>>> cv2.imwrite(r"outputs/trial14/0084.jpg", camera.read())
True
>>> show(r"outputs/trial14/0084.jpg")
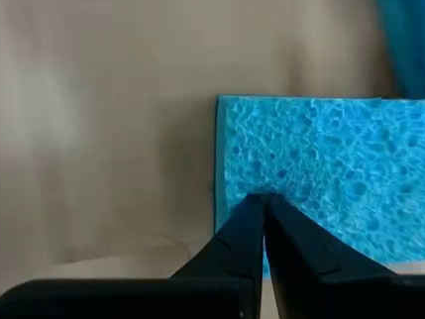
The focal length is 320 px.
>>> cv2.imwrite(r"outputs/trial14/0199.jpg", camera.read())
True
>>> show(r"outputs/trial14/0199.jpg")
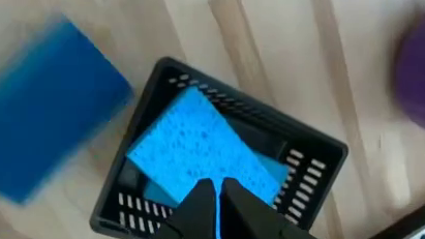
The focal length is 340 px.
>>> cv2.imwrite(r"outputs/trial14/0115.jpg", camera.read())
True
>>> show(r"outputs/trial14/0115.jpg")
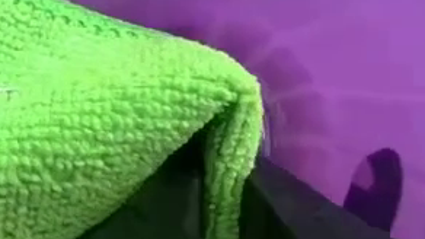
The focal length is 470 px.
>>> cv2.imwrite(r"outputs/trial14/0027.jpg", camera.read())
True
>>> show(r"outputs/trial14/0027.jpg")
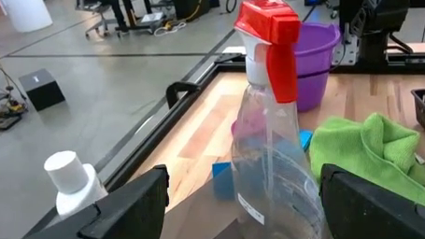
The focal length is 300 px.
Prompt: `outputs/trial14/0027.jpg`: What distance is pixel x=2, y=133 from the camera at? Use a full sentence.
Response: Pixel x=2, y=133 is at a depth of 261.1 cm.

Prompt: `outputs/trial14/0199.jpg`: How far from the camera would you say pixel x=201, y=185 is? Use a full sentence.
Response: Judging by eye, pixel x=201, y=185 is 9.9 cm from the camera.

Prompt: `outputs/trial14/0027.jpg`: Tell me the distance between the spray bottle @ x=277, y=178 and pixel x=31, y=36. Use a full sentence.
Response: Measured in 3D, the distance from the spray bottle @ x=277, y=178 to pixel x=31, y=36 is 599.9 cm.

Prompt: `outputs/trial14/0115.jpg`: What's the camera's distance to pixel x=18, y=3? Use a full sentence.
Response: Pixel x=18, y=3 is at a depth of 9.2 cm.

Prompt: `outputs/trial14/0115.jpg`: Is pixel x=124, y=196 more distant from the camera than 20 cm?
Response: No.

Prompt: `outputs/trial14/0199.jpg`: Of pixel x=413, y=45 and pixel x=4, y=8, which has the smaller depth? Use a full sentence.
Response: Of pixel x=413, y=45 and pixel x=4, y=8, the lower depth value goes to pixel x=4, y=8.

